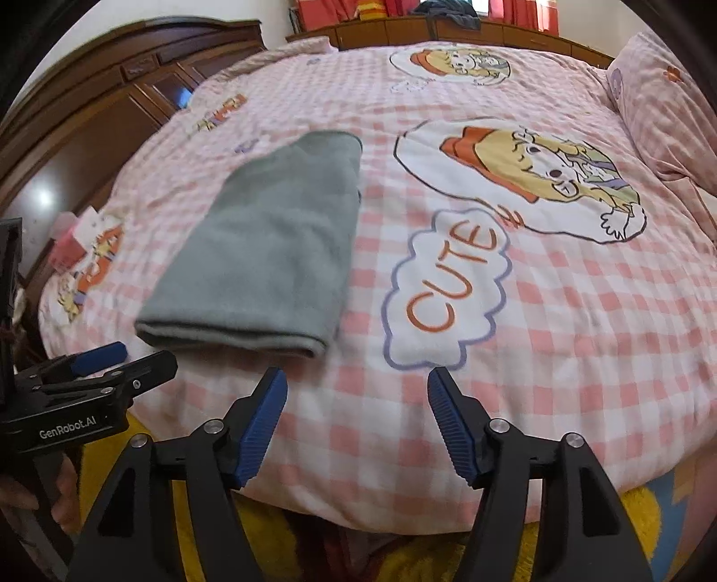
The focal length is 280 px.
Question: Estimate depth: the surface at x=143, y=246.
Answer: about 27.6 cm

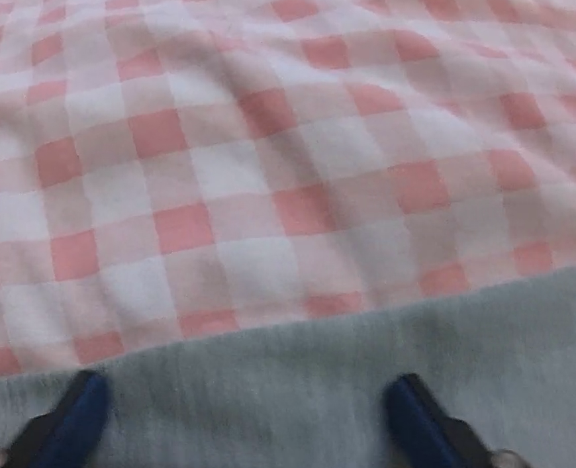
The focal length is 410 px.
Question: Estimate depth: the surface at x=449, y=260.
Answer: about 10.6 cm

